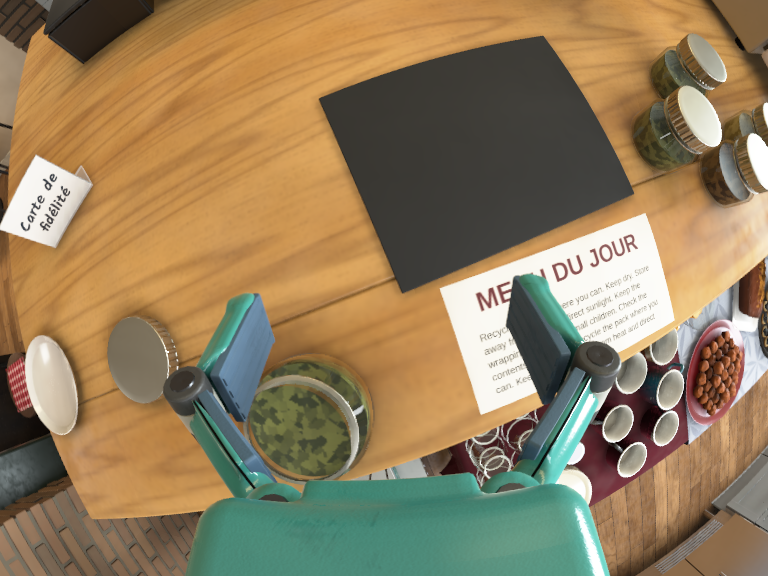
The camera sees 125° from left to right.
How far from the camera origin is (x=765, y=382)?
1.298m

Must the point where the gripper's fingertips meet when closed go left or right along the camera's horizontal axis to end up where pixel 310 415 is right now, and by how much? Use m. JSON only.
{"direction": "left", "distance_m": 0.050}

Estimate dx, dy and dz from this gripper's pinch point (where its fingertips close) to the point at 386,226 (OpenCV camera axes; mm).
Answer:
(0, -52, 112)

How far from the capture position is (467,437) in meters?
0.246

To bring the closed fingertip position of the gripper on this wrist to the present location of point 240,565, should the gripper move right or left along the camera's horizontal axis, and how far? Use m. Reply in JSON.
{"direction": "left", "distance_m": 0.023}

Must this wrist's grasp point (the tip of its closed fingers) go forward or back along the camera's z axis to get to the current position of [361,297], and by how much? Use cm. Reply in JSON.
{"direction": "forward", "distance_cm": 11.5}

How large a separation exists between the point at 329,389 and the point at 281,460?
0.075m

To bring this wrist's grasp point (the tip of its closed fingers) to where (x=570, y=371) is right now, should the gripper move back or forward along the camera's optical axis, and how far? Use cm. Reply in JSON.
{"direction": "back", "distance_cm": 4.8}

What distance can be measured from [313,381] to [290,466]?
7.6cm

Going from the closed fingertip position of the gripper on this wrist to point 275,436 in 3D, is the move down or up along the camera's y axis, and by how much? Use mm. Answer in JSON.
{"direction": "down", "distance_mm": 94}

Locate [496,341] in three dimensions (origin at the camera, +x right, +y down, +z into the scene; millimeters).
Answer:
(82, 39, 247)

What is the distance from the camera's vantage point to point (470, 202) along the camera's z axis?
0.246m

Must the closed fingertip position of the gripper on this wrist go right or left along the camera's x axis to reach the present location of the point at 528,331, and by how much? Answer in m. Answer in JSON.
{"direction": "right", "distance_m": 0.048}

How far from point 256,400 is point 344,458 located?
71 mm

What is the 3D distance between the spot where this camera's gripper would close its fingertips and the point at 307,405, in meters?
0.120

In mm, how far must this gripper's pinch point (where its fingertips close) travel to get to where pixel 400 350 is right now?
119

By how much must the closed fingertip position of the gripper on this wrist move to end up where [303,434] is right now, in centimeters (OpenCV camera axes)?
(-5.5, 9.0, 8.3)

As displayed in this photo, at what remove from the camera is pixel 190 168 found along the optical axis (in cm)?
25.8

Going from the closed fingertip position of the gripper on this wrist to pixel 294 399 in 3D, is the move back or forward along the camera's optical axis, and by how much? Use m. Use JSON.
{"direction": "forward", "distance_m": 0.084}

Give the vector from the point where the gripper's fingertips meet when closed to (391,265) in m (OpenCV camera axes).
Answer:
(0.004, -0.024, 0.111)
